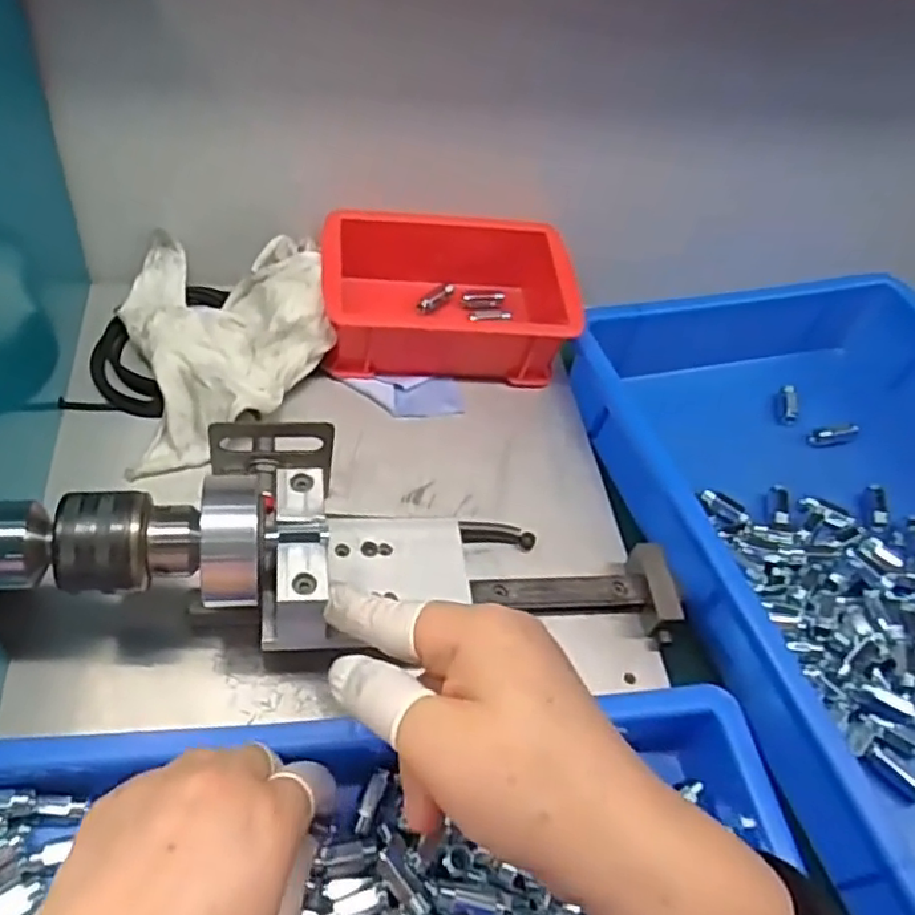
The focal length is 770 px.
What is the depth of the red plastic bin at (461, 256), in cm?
47.8
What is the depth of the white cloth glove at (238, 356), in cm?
45.1
